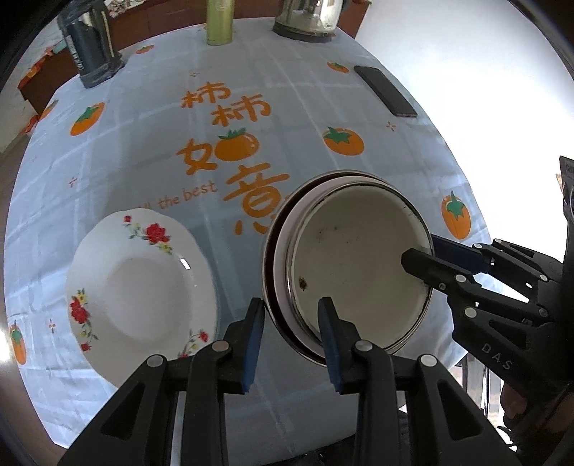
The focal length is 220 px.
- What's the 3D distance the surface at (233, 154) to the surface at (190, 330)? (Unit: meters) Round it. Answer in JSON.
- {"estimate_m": 0.20}
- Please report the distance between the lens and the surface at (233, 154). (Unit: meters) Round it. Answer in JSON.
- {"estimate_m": 0.25}
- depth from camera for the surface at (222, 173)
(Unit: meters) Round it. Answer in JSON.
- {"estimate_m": 0.24}
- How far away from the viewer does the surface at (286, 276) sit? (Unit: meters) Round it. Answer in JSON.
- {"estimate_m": 0.11}
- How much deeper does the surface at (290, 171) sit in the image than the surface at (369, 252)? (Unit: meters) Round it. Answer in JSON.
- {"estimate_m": 0.09}
